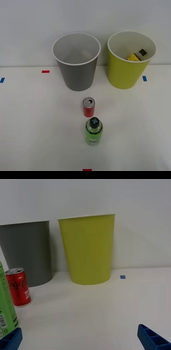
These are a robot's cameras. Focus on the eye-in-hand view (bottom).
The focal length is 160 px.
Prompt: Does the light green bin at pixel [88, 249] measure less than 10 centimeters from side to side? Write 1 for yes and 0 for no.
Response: 0

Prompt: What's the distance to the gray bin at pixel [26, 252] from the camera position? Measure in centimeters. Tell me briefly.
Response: 53.9 centimeters, roughly.

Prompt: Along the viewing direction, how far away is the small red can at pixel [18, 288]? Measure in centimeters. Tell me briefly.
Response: Around 43.2 centimeters.

